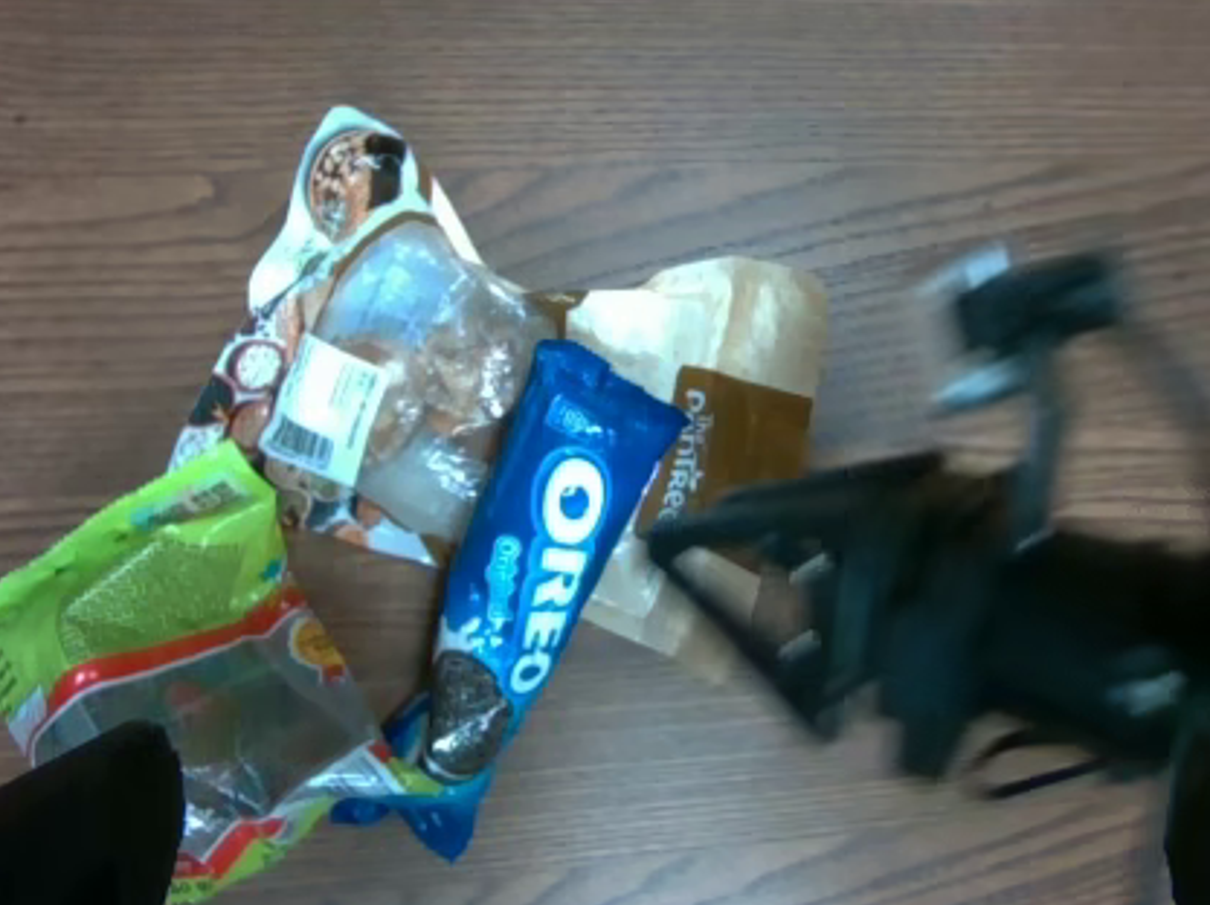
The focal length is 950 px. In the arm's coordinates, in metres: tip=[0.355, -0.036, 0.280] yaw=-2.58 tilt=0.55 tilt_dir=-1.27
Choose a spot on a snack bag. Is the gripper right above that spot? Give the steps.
Snack bag: at (152, 627)
Spot straight below the gripper: (553, 591)
Error right in the picture ≈ -0.132 m
Error up in the picture ≈ -0.013 m
Picture right, in the arm's axes = (cos(yaw), sin(yaw)) = (cos(-2.58), sin(-2.58)) = (-0.846, -0.533)
Picture up, in the arm's axes = (-sin(yaw), cos(yaw)) = (0.533, -0.846)
Move = error right × picture right + error up × picture up = -0.132 × (-0.846, -0.533) + (-0.013) × (0.533, -0.846) = (0.105, 0.081) m
Goal = tip + move = (0.355, -0.036) + (0.105, 0.081) = (0.460, 0.045) m
Length of the move = √(0.105² + 0.081²) = 0.133 m
Lined up (within 0.02 m)? 0.133 ≥ 0.02, so no
